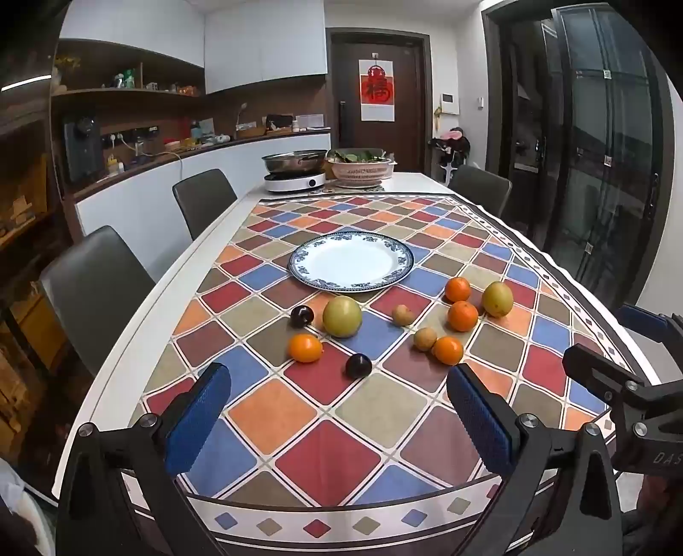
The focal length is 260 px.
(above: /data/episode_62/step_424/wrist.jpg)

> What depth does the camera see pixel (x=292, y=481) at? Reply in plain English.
Roughly 176 mm from the viewpoint.
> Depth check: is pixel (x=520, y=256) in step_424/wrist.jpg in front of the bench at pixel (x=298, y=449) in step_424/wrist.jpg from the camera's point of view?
no
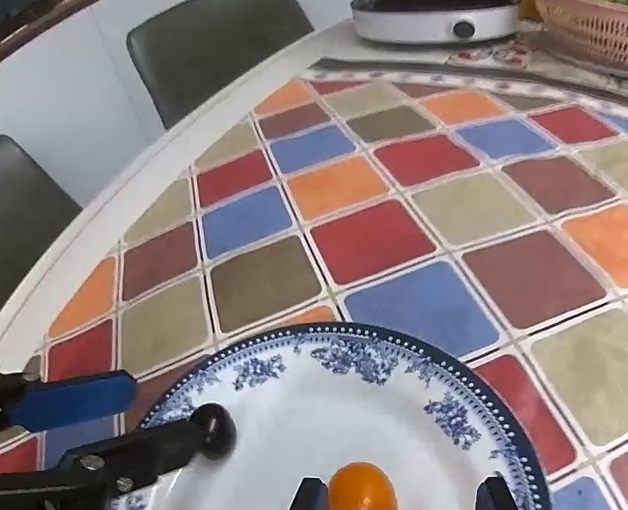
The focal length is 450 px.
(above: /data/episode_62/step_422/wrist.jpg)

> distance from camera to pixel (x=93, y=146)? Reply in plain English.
Depth: 950 mm.
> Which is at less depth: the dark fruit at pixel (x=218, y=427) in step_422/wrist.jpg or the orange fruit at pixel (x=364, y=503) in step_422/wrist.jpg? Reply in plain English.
The orange fruit, it seems.
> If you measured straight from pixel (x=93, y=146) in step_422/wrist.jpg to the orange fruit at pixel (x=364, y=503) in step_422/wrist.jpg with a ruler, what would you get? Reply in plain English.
1032 mm or so.
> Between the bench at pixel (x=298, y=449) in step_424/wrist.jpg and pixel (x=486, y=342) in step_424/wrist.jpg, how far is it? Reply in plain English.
That's roughly 253 mm.
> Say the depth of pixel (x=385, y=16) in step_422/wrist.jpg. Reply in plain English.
Roughly 548 mm.
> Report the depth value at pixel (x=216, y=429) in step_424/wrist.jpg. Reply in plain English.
Around 214 mm.
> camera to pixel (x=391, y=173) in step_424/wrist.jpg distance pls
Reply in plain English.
Approximately 1162 mm.
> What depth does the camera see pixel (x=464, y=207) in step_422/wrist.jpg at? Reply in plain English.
It's roughly 302 mm from the lens.
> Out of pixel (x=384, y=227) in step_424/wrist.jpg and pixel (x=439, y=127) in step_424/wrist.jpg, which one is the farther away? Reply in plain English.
Pixel (x=439, y=127) in step_424/wrist.jpg is more distant.
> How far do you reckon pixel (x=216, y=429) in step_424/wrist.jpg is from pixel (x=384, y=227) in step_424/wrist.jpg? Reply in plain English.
Best guess: 545 mm.
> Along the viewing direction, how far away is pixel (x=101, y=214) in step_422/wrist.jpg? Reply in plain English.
447 mm, roughly.
